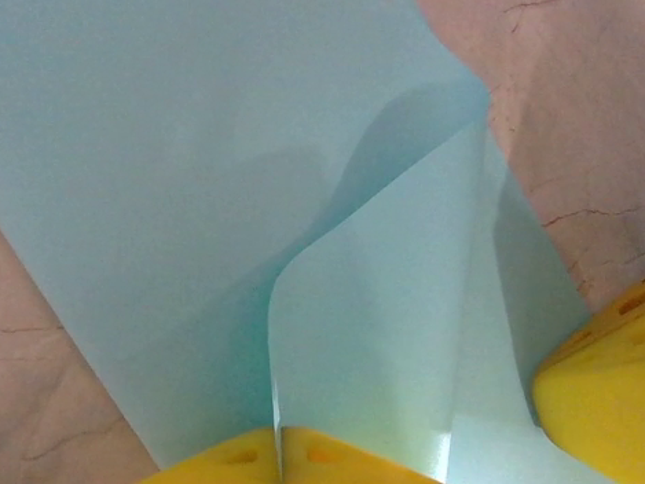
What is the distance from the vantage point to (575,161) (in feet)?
0.438

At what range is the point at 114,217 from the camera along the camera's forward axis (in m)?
0.088

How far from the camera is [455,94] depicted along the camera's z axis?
121 mm

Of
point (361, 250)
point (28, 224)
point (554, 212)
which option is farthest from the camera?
point (554, 212)

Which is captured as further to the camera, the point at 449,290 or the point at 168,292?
the point at 449,290

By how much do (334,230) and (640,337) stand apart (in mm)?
59

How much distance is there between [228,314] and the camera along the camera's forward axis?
0.309 feet

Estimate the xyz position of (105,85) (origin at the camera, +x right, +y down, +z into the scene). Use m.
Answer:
(-0.037, -0.027, 0.090)

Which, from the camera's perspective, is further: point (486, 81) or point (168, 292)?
point (486, 81)

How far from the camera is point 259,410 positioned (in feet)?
0.310

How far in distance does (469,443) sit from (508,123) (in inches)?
2.78

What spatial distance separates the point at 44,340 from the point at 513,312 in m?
0.094

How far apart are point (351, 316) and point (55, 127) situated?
0.203 feet

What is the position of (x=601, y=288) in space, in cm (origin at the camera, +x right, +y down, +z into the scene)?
(6.6, 1.1, 13.3)

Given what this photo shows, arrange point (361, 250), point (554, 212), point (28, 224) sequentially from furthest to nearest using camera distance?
point (554, 212)
point (361, 250)
point (28, 224)

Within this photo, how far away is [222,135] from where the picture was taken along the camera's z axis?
3.85 inches

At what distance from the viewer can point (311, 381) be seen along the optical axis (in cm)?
9.8

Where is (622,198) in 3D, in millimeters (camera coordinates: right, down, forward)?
(73, -11, 139)

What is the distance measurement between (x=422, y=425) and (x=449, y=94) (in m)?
0.070

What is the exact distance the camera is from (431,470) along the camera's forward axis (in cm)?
10.7

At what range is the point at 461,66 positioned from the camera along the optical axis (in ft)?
0.402

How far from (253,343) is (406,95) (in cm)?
6.1

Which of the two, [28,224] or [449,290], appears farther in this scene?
[449,290]
